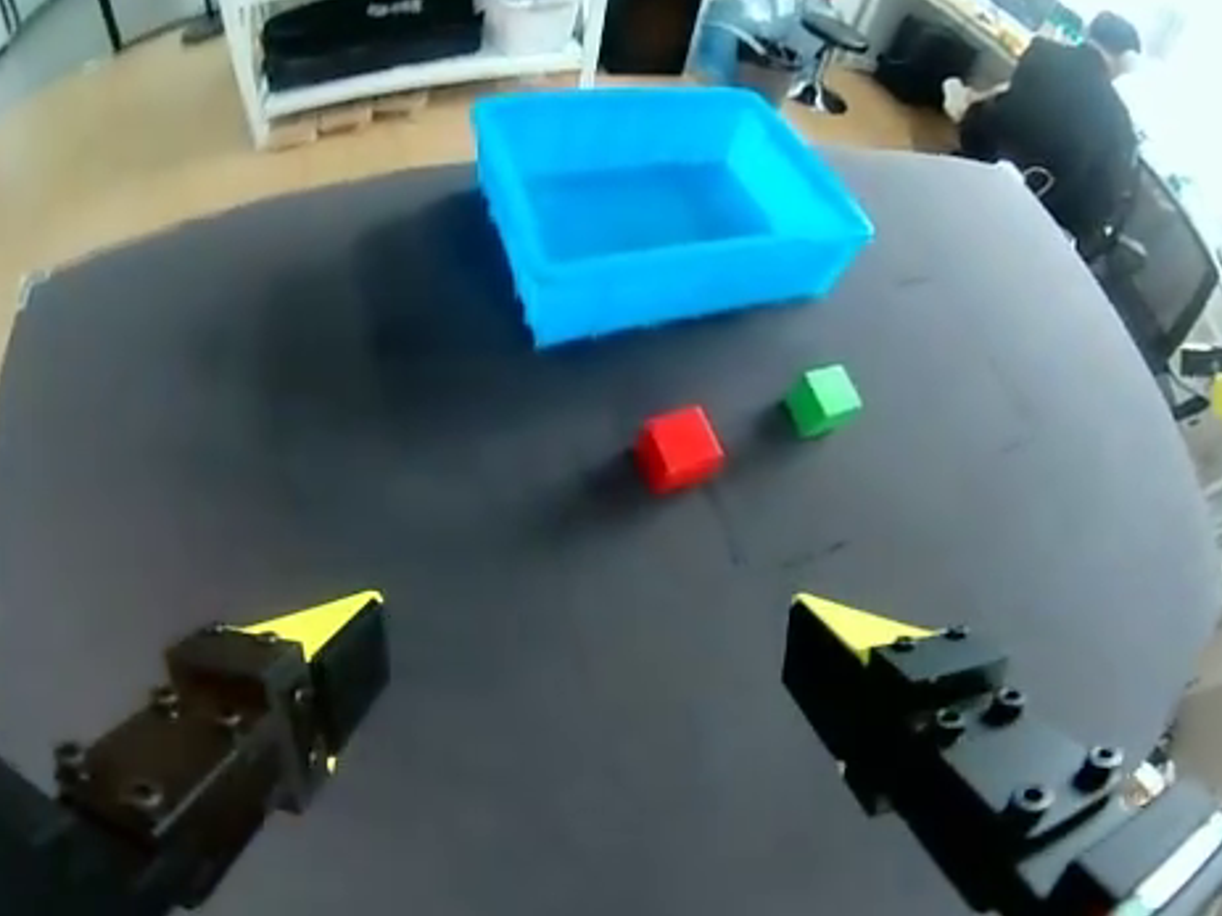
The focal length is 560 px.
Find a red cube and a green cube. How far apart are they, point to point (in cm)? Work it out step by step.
Red cube: at (679, 452), depth ≈ 26.7 cm
Green cube: at (819, 402), depth ≈ 29.2 cm
Offset in the image plane ≈ 8.8 cm
Depth offset = 29.2 - 26.7 = 2.5 cm
Straight-line distance = √(offset in the image plane² + depth offset²) = √(8.8² + 2.5²) = 9.1 cm
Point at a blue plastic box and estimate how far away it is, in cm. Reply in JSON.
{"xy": [645, 204], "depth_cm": 38.7}
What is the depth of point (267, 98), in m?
1.341
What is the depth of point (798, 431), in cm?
31.2
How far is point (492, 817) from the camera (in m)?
0.197
